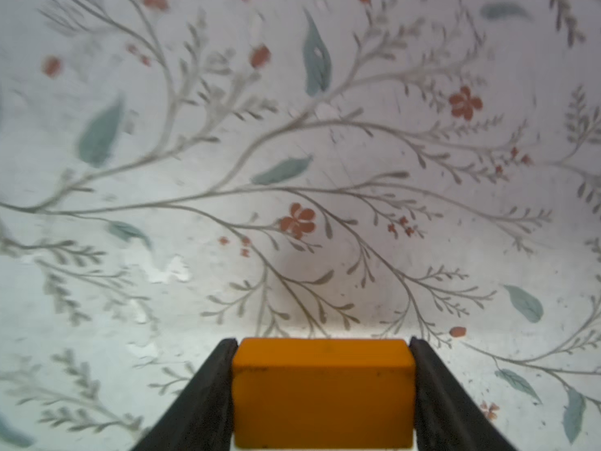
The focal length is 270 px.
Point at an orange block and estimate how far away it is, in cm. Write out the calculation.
Pixel: (323, 394)
Edge pixels: (232, 393), (414, 394)
Span in the image = sqrt((414 - 232)^2 + (394 - 393)^2) = 182 px
True span: about 5.4 cm
Distance from the camera = focal length * true span / span in the image = 270 * 5.4 / 182 = 8.0 cm
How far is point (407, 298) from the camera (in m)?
0.129
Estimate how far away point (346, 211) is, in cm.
12.3
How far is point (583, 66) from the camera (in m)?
0.121
